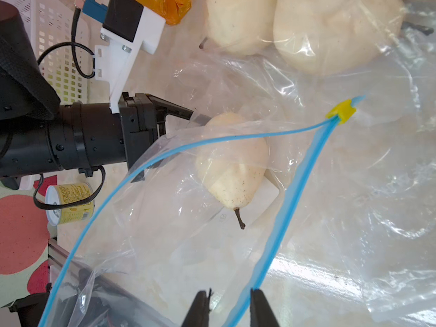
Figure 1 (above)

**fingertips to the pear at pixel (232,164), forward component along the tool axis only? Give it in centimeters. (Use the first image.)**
12.7

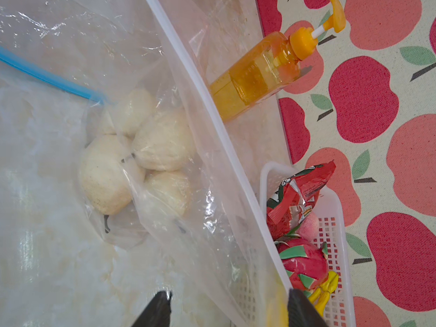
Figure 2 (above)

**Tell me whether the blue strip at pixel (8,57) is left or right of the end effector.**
left

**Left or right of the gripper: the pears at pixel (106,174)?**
left

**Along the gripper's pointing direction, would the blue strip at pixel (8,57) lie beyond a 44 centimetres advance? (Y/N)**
N

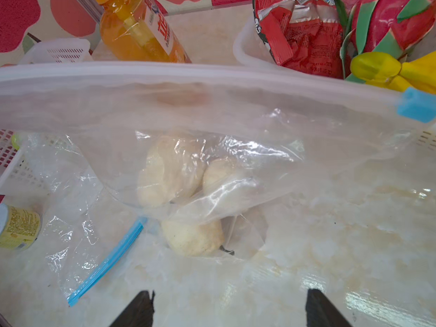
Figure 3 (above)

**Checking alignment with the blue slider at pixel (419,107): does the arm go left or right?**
right

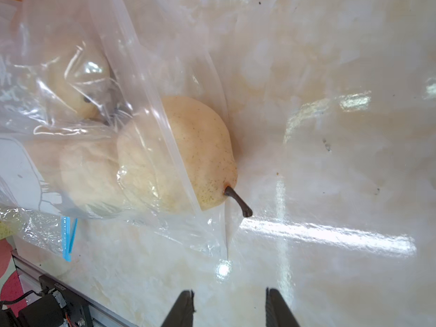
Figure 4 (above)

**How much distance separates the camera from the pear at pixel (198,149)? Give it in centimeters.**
12.8

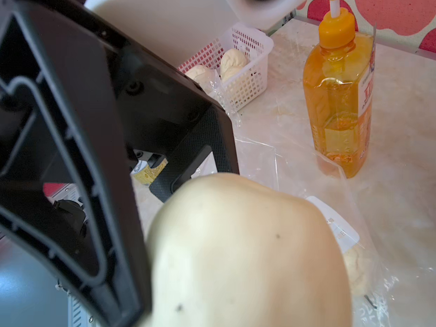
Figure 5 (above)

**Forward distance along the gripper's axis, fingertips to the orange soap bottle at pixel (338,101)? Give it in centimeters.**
21.8

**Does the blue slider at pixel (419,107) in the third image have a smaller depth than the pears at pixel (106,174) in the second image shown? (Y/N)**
Y

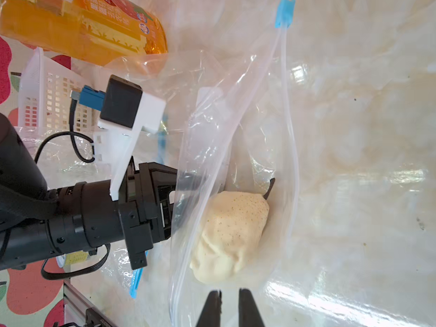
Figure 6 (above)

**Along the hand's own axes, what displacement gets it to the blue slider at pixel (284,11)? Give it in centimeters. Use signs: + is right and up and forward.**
(5.0, 11.2, 19.1)

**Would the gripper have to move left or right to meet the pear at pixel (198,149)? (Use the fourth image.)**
left

